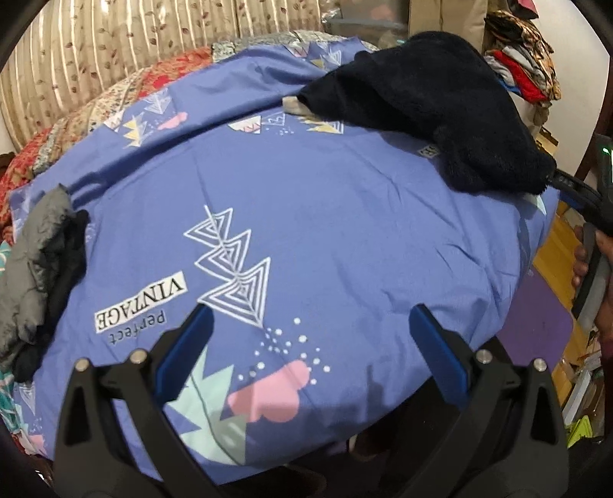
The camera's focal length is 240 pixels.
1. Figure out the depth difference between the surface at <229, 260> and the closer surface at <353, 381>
9.6 cm.
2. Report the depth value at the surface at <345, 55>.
59.2 cm.
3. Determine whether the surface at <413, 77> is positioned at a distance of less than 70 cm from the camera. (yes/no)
Yes.
